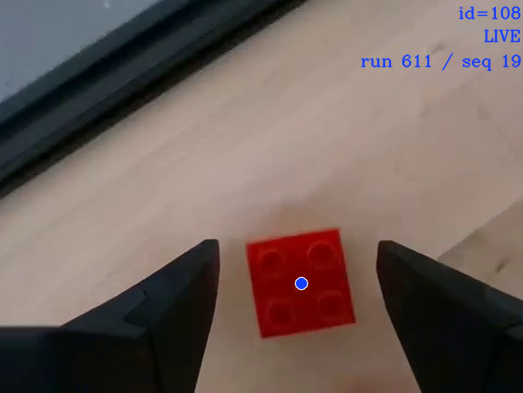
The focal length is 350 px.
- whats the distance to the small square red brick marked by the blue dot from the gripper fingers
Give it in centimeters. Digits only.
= 0.7
